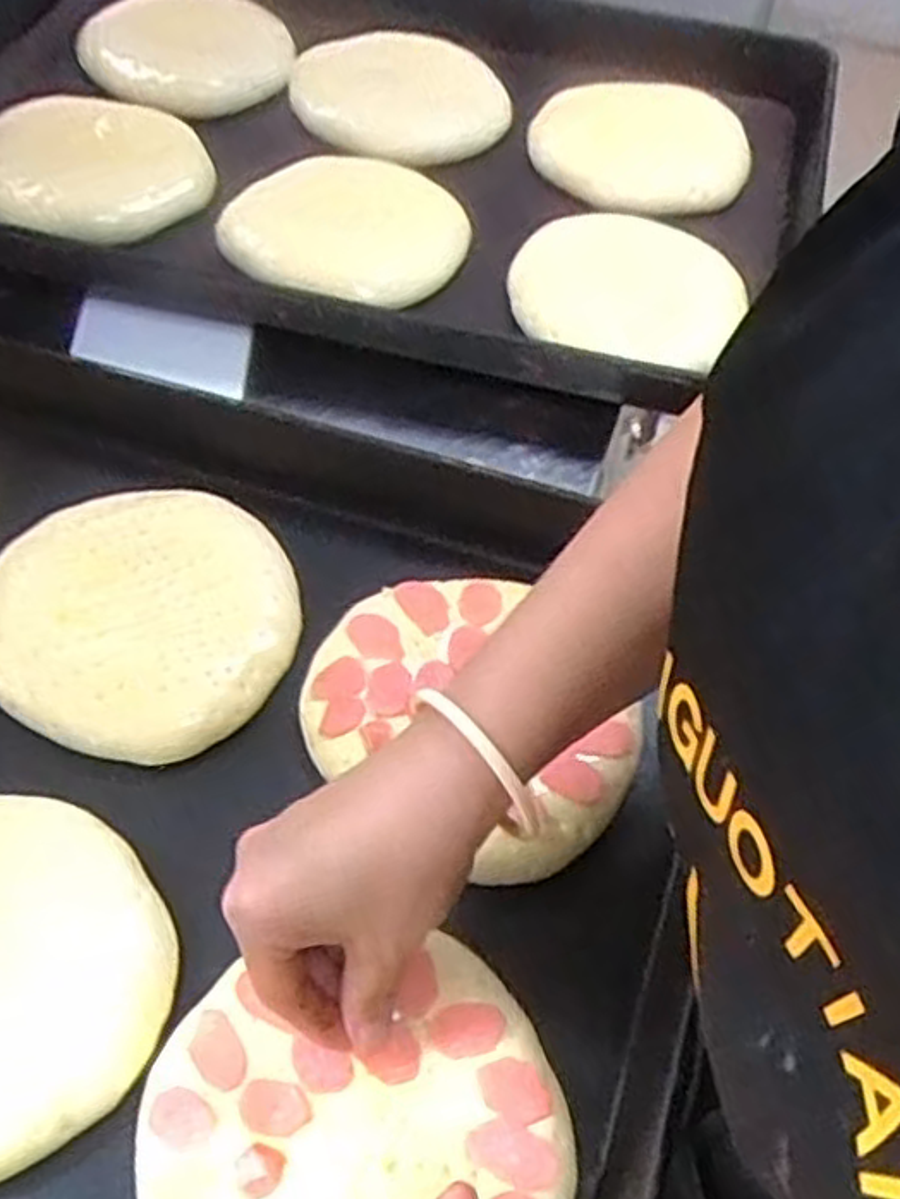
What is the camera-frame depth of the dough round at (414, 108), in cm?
76.8
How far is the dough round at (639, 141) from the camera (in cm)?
76.2
